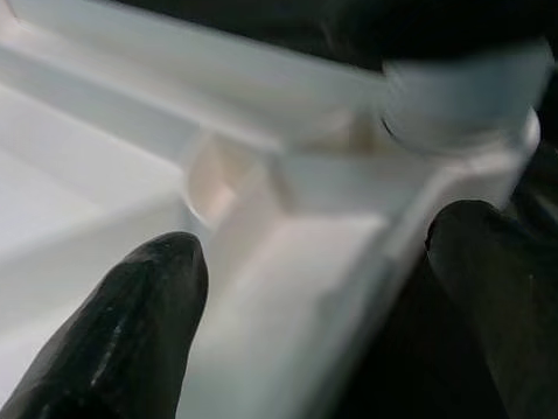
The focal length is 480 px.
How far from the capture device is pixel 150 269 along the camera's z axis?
0.078 meters

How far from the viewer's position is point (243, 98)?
0.205 meters

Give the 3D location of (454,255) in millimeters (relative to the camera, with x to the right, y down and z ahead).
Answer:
(35, 9, 96)

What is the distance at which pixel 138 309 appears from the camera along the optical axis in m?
0.068

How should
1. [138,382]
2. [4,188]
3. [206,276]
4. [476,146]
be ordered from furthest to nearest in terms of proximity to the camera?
[4,188]
[476,146]
[206,276]
[138,382]

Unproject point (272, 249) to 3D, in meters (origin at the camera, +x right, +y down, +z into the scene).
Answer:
(-0.002, 0.014, 0.172)

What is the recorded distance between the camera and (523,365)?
73mm

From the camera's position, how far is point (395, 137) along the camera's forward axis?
0.163 m

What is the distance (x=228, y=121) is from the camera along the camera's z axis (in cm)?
19.7

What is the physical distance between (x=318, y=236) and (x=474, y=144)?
6.0 cm

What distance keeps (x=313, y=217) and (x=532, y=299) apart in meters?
0.109

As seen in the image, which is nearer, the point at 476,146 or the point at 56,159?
the point at 476,146

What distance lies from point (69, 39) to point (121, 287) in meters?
0.218

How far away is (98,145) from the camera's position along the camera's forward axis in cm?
21.3

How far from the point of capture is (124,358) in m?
0.062

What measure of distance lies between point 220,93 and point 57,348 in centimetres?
16.3

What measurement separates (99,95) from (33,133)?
1.51 inches

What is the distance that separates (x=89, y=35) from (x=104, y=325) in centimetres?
21.6

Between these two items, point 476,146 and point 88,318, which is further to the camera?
point 476,146

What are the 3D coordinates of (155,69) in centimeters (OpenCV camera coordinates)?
(-5.9, -6.8, 22.7)

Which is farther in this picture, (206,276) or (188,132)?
(188,132)

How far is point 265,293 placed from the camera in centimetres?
16.2

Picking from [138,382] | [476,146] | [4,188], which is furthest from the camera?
[4,188]
